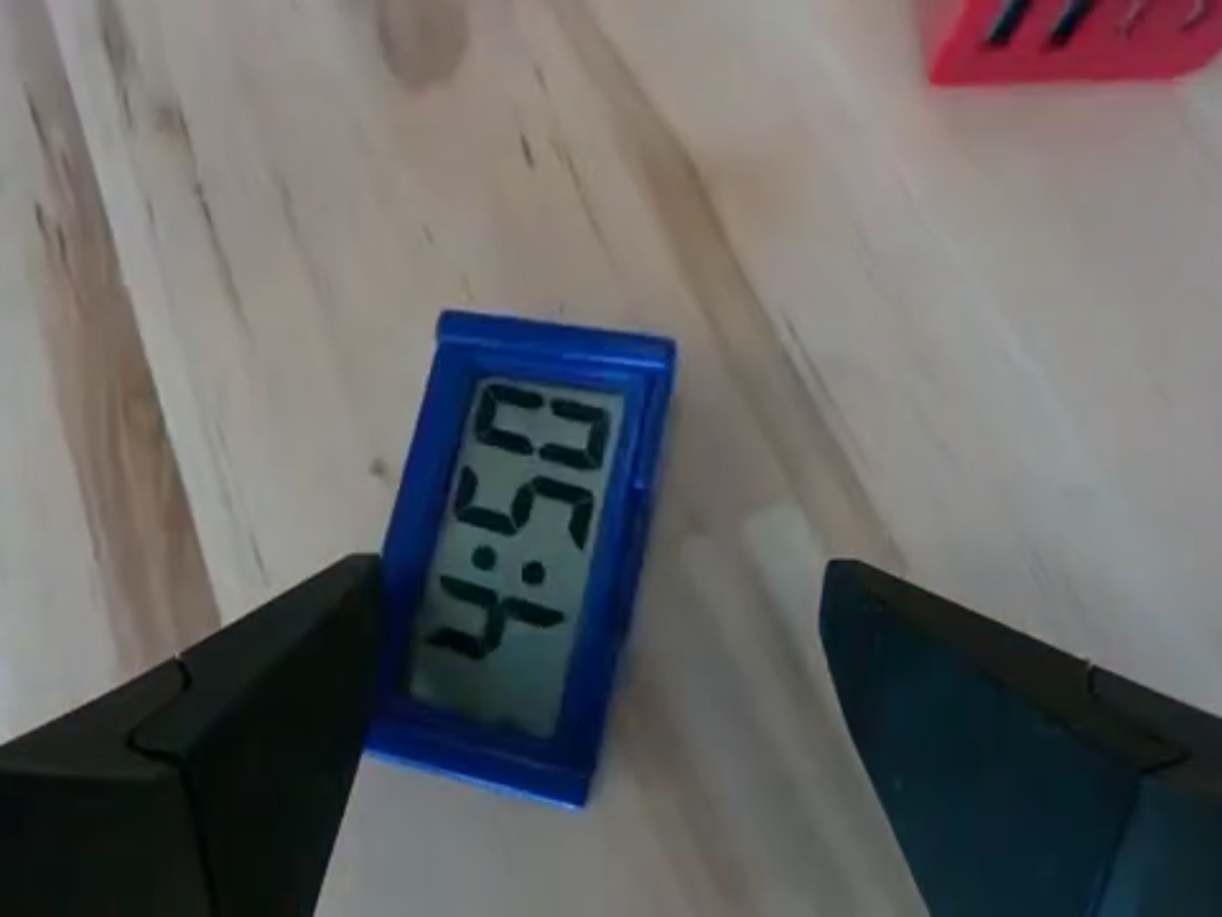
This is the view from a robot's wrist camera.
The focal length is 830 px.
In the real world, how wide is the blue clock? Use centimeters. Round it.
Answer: About 3 cm
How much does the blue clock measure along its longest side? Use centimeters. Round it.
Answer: About 6 cm
